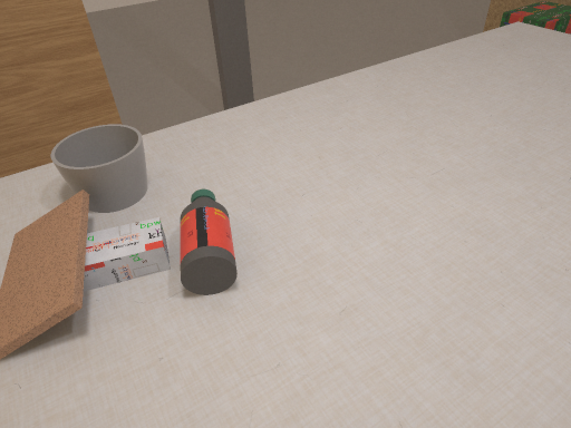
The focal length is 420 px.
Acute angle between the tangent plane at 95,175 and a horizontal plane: 84°
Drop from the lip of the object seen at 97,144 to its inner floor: 3 inches
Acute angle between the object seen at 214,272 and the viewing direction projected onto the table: 9°
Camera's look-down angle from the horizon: 40°
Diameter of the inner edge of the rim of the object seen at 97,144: 4 inches
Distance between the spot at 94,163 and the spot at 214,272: 12 inches
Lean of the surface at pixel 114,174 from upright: 7°
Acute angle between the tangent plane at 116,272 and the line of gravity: 0°
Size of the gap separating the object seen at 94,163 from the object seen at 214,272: 3 inches
